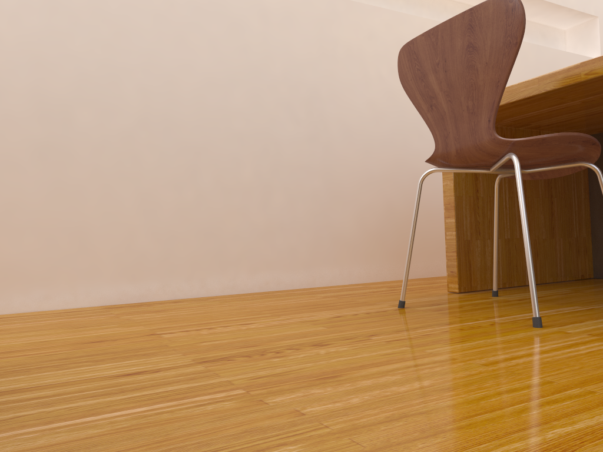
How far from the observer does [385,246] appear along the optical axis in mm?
2266

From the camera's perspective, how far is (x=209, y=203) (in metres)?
1.88

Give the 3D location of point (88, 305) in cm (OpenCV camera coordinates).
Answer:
(-68, 25, 167)

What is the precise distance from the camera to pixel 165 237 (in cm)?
180

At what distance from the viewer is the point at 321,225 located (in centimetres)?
211

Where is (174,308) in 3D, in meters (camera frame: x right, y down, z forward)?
(-0.38, 0.25, 1.56)

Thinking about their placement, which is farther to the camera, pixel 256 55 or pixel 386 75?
pixel 386 75

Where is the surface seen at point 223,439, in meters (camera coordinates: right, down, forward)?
(-0.07, 0.20, 0.50)

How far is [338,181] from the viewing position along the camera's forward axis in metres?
2.16

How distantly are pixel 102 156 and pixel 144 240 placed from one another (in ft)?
1.01

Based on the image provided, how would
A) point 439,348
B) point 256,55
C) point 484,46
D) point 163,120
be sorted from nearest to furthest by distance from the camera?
point 439,348 < point 484,46 < point 163,120 < point 256,55

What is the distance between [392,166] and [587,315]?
126cm

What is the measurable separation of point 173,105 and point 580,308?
141cm

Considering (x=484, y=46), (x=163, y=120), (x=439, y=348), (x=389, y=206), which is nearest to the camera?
(x=439, y=348)

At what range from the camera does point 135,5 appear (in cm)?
178

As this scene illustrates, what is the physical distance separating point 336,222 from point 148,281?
31.2 inches

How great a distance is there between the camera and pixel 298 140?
2076 mm

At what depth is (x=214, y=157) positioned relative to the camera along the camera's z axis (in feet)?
6.23

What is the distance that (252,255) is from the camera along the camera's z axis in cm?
196

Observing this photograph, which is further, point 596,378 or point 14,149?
point 14,149

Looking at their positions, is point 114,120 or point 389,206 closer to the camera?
point 114,120

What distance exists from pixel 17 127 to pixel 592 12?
3.15 m

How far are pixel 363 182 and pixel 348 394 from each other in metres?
1.66
